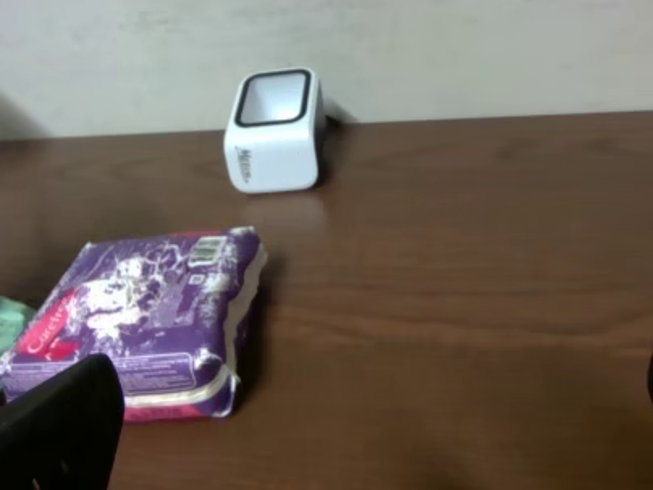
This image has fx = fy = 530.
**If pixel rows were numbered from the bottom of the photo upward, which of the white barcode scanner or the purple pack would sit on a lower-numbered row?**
The purple pack

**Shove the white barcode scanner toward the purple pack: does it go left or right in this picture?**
Left

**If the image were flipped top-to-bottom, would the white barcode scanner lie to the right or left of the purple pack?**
Right

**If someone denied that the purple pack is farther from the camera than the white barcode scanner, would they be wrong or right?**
Right

